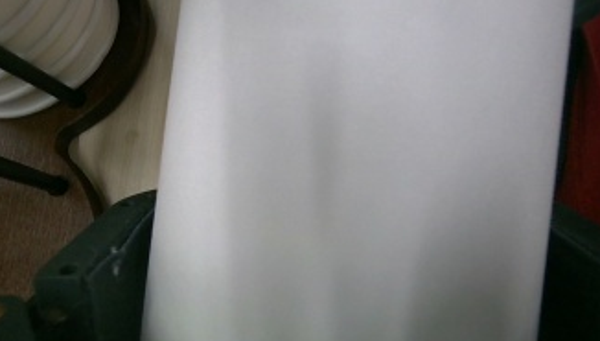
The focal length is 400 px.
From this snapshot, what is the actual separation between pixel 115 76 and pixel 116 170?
4.1 centimetres

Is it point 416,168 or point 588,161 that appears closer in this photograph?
point 416,168

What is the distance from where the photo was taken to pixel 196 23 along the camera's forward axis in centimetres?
5.8

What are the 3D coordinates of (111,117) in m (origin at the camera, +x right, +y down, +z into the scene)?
(-0.085, -0.024, 0.179)

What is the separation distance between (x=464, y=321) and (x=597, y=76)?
22.8 cm

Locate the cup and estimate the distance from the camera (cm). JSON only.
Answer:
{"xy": [361, 148], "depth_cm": 5.4}

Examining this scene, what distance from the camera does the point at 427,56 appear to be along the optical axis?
0.053 metres

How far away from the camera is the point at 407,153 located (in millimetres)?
54

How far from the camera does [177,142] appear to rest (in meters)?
0.062

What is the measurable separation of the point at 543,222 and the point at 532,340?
2.1cm

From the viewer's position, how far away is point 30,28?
0.436 ft

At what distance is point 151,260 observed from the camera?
2.77 inches

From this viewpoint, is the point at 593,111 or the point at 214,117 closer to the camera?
the point at 214,117

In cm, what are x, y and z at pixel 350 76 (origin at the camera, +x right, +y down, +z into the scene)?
(0.7, -1.2, 5.3)

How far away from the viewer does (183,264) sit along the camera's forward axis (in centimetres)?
6.2

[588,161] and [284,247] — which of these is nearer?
[284,247]

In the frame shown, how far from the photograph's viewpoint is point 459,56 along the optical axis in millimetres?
53

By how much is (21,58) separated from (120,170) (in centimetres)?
5.7
